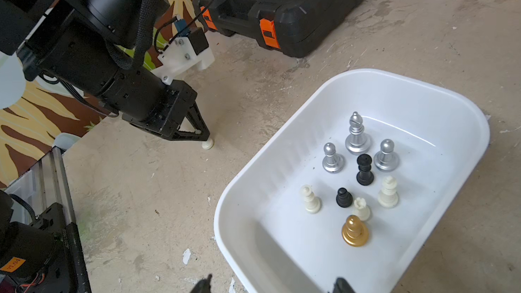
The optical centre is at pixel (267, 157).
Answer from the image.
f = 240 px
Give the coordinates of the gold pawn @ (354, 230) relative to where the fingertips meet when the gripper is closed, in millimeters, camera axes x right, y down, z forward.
[81, 15, 132]

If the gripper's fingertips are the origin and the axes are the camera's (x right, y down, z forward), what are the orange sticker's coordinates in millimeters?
[-344, 83, 226]

